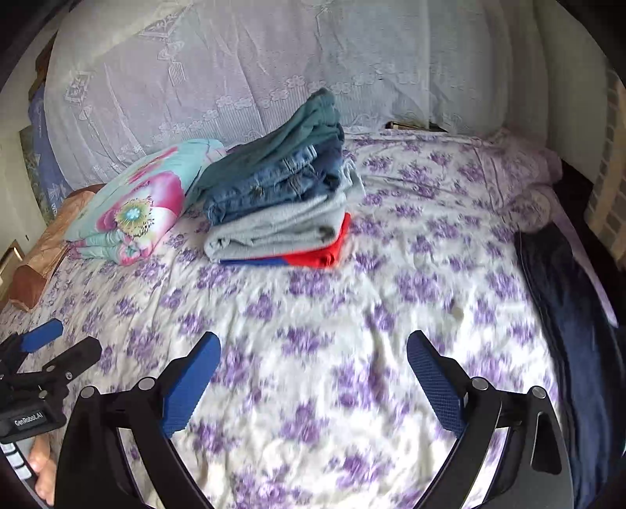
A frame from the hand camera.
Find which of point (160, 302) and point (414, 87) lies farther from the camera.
point (414, 87)
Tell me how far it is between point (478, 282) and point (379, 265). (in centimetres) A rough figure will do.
17
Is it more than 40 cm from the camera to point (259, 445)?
No
